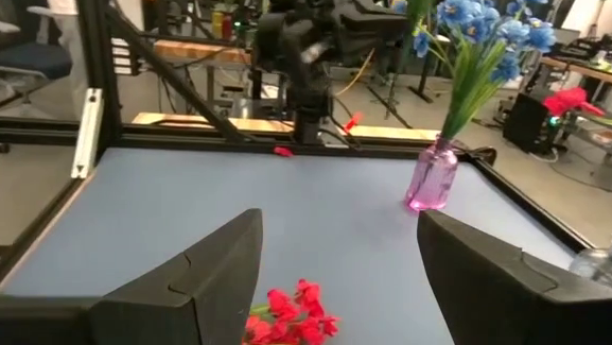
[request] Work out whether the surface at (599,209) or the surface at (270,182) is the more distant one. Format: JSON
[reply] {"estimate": "surface at (599,209)"}
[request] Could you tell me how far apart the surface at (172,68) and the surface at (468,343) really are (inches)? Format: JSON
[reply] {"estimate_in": 24.8}
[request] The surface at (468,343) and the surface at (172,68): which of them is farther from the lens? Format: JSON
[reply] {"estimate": "surface at (172,68)"}
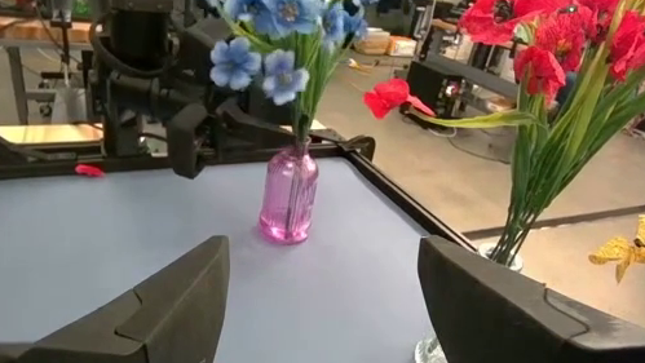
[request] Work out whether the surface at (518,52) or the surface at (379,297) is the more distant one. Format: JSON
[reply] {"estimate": "surface at (379,297)"}
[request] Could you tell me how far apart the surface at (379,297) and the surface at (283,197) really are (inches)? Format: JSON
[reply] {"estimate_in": 6.1}
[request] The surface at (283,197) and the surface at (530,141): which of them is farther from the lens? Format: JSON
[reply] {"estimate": "surface at (283,197)"}
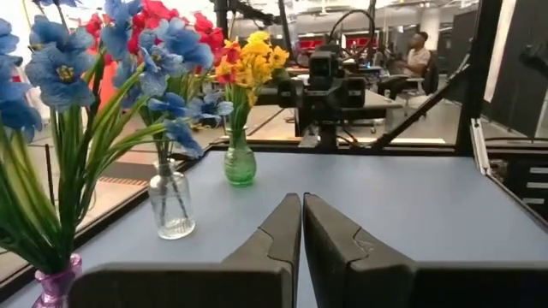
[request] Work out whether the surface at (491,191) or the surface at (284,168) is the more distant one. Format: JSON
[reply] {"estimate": "surface at (284,168)"}
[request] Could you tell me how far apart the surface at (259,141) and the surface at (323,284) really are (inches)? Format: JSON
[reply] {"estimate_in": 33.9}
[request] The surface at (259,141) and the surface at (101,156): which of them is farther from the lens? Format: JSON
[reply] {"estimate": "surface at (259,141)"}
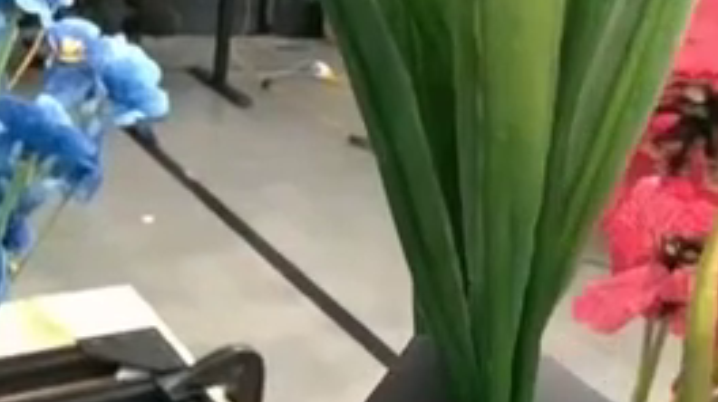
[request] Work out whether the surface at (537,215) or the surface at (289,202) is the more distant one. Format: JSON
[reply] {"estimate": "surface at (289,202)"}
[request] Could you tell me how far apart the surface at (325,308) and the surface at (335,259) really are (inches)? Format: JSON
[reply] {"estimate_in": 15.7}
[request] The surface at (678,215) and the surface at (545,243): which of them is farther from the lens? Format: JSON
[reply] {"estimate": "surface at (678,215)"}
